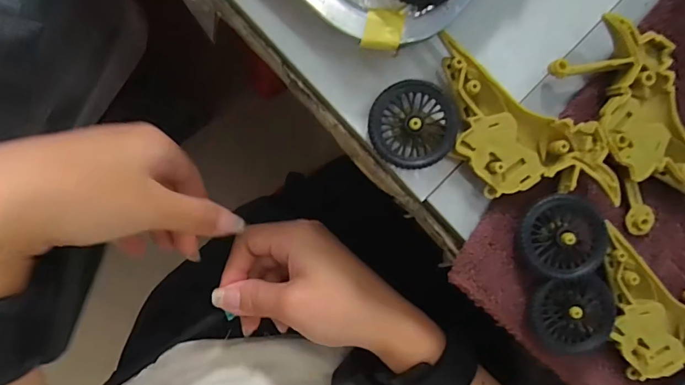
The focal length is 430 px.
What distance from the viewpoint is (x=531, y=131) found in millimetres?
194

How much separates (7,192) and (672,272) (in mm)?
297

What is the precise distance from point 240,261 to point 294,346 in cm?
8.2

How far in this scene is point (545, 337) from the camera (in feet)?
0.643

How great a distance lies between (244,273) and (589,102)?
0.708 ft

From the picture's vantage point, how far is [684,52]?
0.216 m

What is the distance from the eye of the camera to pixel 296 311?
244mm

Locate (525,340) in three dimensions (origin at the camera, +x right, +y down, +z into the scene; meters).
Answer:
(0.086, 0.070, 0.202)

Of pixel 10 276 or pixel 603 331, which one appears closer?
pixel 10 276

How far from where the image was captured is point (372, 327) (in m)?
0.244

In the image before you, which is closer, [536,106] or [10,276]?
[10,276]

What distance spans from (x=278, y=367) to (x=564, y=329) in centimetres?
19.0

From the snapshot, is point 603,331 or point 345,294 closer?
point 603,331

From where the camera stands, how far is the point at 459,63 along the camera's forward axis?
187mm

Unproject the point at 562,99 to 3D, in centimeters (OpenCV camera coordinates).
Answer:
(10.7, -4.5, 20.9)

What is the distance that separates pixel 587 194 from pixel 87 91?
0.390 meters

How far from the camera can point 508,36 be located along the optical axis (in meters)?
0.207

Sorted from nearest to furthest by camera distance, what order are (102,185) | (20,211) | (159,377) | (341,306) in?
(20,211) < (102,185) < (341,306) < (159,377)

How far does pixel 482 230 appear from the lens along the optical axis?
198 mm

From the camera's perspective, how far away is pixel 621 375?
0.679ft

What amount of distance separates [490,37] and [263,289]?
7.32 inches

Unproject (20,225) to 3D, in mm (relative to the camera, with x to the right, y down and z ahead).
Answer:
(-123, 12, 164)

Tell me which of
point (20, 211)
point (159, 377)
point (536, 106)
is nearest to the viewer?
point (20, 211)
